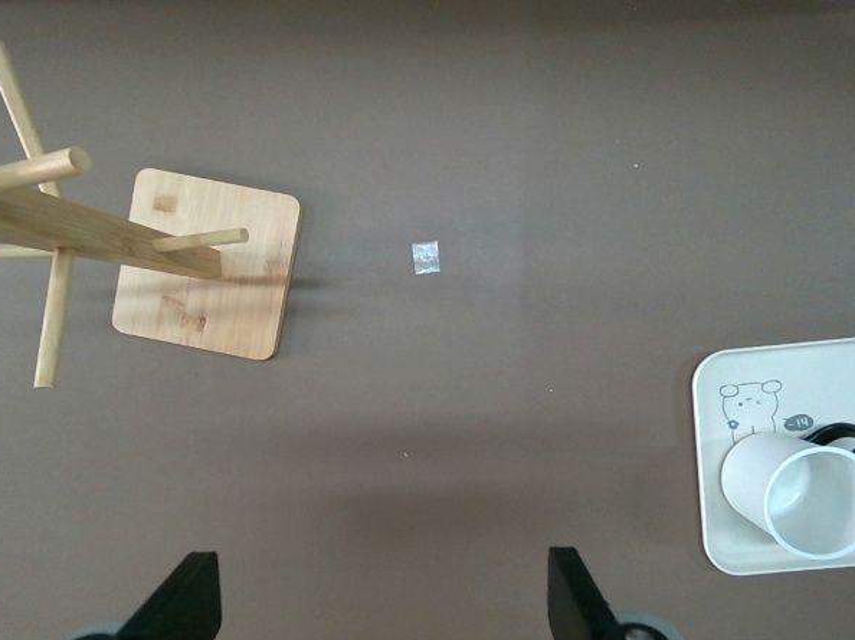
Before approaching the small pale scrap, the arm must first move 0.01 m right and 0.12 m up.
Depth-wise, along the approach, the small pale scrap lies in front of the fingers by 0.38 m.
